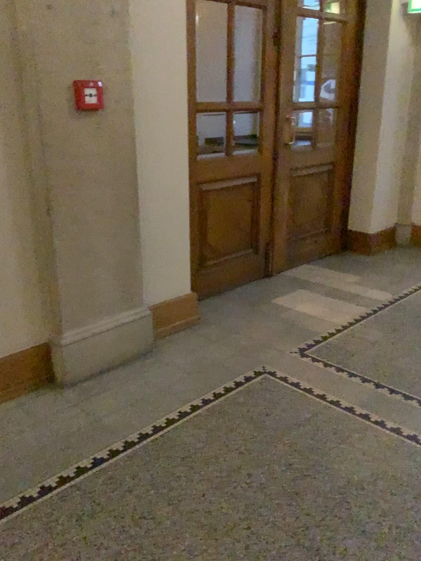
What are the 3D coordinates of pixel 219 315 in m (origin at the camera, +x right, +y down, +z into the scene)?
(0.06, 0.25, 3.72)

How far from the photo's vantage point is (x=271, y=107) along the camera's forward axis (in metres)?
4.06

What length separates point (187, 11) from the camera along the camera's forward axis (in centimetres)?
296

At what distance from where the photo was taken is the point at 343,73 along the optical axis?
15.5 ft

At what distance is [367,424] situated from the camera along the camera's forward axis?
97.9 inches

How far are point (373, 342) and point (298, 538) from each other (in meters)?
1.71

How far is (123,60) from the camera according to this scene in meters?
2.62

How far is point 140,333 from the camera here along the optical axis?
10.2ft

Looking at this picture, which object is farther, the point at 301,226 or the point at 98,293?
the point at 301,226

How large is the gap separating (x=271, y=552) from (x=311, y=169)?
3529 millimetres

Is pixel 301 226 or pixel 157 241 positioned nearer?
pixel 157 241

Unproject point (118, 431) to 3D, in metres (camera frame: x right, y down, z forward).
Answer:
(-0.42, 0.69, 2.42)

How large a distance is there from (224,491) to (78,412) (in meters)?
0.89

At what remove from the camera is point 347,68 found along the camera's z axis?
4746mm

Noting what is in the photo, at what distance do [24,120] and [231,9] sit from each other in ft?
6.24

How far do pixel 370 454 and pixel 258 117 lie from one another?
2.67m

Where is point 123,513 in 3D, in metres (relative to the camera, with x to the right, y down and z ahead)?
(-0.32, 0.86, 1.95)

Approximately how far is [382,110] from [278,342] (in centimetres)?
278

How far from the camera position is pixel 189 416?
2.52 metres

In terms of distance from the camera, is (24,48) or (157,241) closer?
(24,48)

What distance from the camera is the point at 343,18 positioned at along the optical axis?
453 cm

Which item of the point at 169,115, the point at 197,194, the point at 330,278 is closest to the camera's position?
the point at 169,115

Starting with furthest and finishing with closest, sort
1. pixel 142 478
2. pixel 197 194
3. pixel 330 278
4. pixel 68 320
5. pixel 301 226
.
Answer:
pixel 301 226 > pixel 330 278 > pixel 197 194 > pixel 68 320 > pixel 142 478
